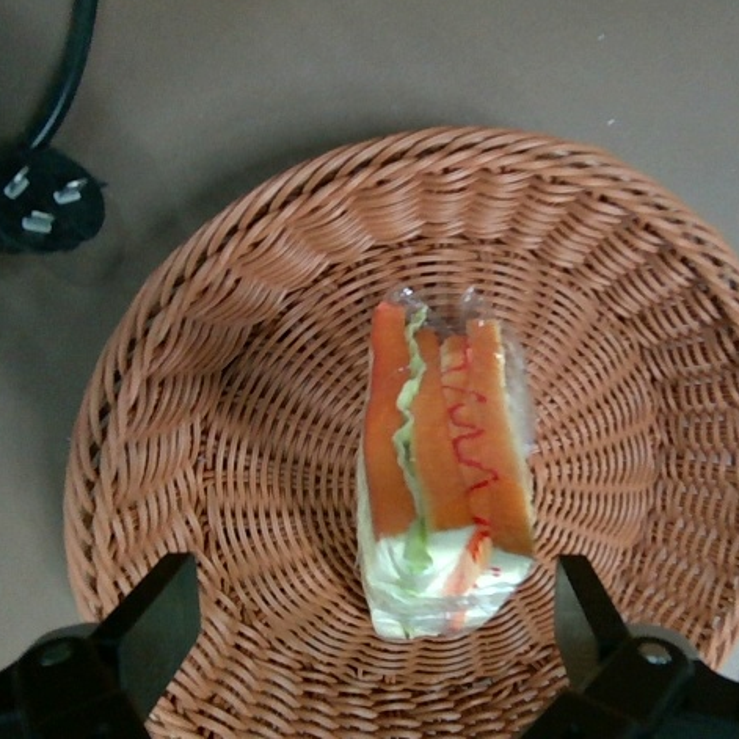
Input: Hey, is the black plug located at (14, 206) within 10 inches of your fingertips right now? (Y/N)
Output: Y
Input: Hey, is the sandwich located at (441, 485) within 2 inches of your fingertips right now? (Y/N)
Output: Y
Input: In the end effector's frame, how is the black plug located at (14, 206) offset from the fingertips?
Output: left 5.1 inches / up 3.9 inches / forward 2.5 inches
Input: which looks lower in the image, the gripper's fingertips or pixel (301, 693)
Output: pixel (301, 693)
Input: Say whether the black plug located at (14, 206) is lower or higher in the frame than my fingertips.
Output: higher
